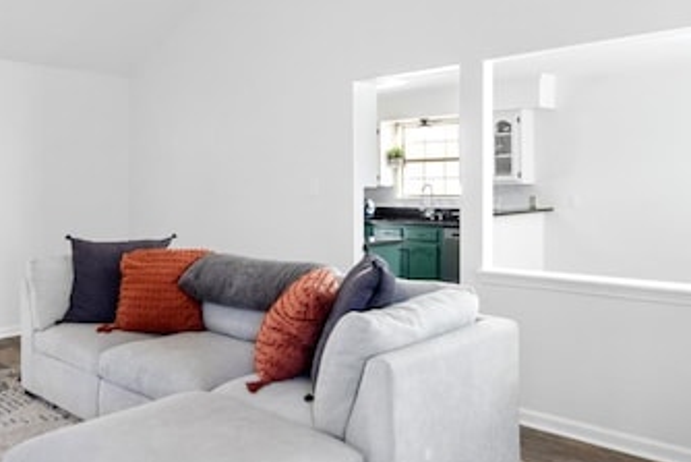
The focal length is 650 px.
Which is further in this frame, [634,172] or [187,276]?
[634,172]

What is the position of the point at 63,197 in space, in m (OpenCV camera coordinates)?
(-2.49, -0.29, 5.42)

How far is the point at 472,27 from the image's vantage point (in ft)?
12.2

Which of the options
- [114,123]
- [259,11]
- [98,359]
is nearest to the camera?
[98,359]

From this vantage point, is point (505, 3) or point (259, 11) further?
point (259, 11)

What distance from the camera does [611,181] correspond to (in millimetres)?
6413

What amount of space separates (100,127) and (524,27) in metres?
3.86

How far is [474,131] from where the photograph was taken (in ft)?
12.2

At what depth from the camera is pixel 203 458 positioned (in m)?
1.84

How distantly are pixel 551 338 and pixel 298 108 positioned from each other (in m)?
2.25

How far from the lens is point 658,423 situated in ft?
10.7

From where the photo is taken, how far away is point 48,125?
17.3 feet

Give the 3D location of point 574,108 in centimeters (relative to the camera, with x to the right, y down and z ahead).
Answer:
(212, -118, 654)

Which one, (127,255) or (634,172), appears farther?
(634,172)

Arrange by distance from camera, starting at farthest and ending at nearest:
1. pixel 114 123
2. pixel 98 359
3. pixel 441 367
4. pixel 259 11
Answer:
pixel 114 123 → pixel 259 11 → pixel 98 359 → pixel 441 367

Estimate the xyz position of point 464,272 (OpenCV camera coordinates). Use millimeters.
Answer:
(643, 223, 3844)

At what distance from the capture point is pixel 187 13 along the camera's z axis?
17.4 feet

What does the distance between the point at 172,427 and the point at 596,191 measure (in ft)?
17.7

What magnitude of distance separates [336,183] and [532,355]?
166cm

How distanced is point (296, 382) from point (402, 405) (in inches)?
23.9

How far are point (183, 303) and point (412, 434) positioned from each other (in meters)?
1.59

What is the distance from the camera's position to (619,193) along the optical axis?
638cm

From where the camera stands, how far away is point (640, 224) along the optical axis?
6.29m
